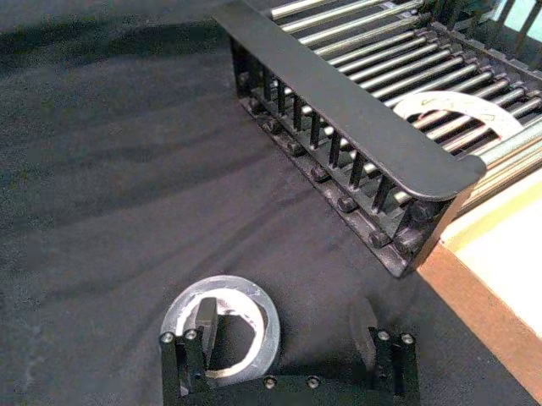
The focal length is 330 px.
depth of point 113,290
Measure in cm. Approximately 20.6 centimeters
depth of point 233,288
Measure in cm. Approximately 17.8 centimeters
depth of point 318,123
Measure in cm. Approximately 22.9 centimeters
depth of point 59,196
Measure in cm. Approximately 25.5 centimeters
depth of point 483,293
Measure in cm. Approximately 16.1 centimeters
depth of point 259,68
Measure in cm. Approximately 28.3 centimeters
